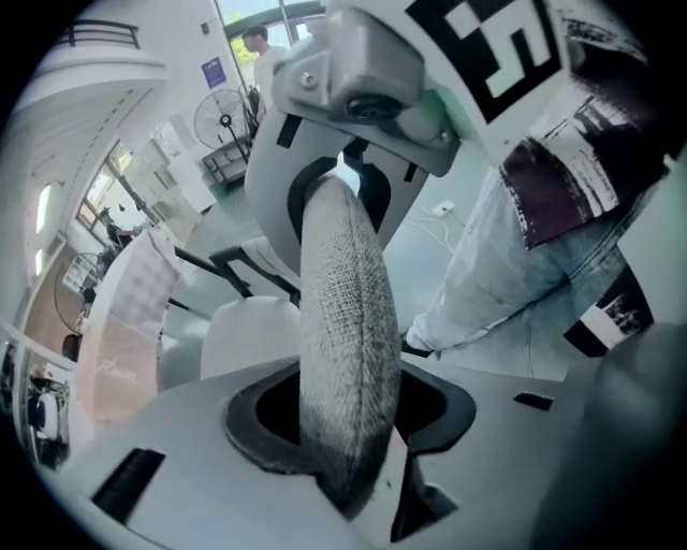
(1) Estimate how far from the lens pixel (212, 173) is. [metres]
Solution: Maybe 1.930 metres.
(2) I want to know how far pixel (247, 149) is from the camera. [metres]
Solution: Roughly 1.864 metres from the viewpoint.
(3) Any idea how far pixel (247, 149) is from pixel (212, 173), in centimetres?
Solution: Roughly 73.2 centimetres in a straight line.
